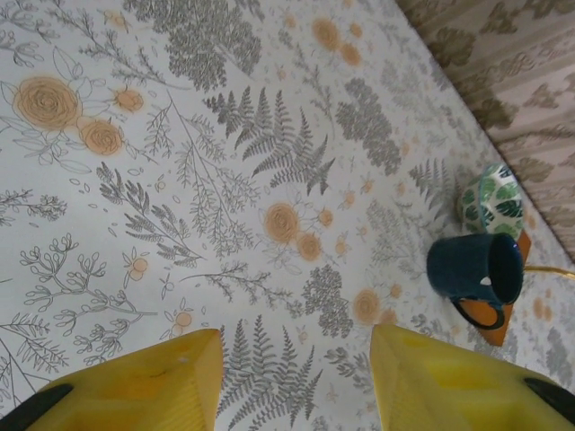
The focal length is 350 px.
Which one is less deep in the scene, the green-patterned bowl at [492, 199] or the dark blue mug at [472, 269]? dark blue mug
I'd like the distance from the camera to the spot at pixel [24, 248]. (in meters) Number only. 0.238
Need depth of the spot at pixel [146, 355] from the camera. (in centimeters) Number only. 7.6
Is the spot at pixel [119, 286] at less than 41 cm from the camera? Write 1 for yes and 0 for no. 1
